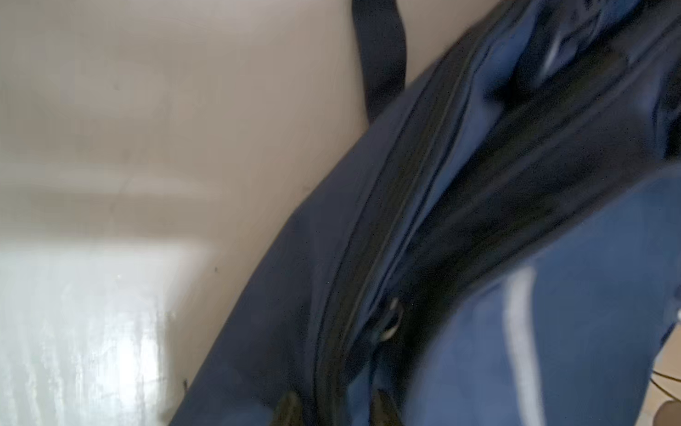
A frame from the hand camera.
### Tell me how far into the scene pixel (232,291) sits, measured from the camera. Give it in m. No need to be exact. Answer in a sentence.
The range from the camera to pixel (232,291) is 0.13 m.

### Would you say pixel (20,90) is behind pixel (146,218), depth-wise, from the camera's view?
no

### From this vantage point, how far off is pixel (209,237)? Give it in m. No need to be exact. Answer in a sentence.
The depth at pixel (209,237) is 0.12 m.

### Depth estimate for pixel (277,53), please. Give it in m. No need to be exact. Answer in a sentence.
The image puts pixel (277,53) at a depth of 0.12 m.

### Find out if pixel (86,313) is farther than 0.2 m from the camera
no

